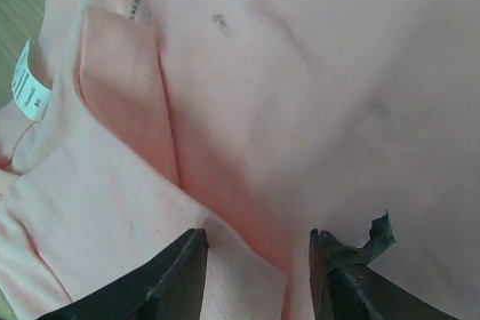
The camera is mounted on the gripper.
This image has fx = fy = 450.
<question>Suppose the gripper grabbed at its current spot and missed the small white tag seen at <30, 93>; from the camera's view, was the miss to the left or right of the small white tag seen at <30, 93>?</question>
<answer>Right.</answer>
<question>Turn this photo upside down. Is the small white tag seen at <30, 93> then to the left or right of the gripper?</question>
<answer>Right.</answer>
